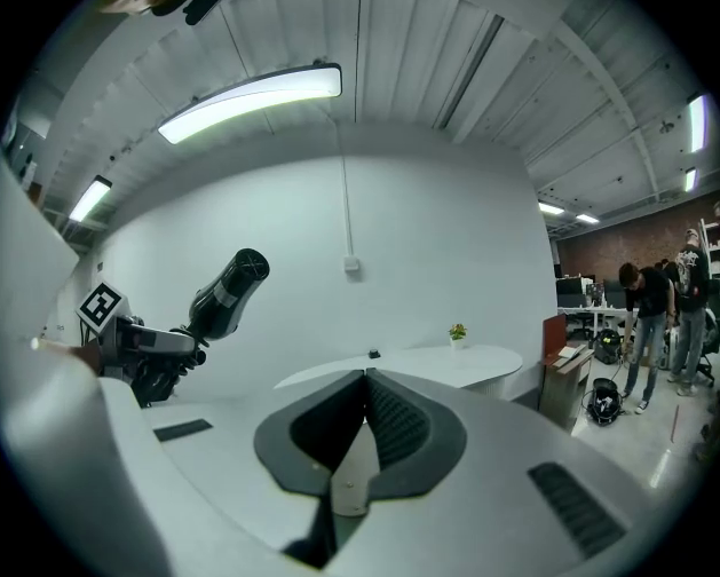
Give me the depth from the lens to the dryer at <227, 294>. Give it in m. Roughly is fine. Roughly 0.18 metres
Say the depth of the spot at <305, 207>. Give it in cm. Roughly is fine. Roughly 109 centimetres
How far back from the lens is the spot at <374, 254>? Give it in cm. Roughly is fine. Roughly 109 centimetres
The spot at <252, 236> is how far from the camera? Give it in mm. Roughly 1066 millimetres
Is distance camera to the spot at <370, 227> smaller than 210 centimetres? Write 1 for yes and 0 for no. 1
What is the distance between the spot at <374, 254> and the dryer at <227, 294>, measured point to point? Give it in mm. Roughly 971 millimetres
